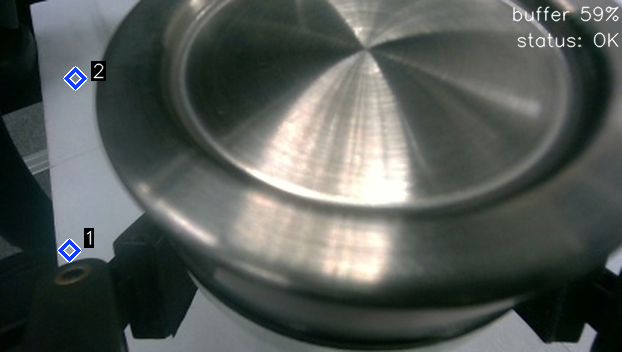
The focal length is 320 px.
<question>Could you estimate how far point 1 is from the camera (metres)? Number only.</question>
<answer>0.182</answer>
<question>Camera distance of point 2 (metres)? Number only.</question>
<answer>0.270</answer>
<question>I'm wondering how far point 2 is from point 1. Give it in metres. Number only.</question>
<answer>0.165</answer>
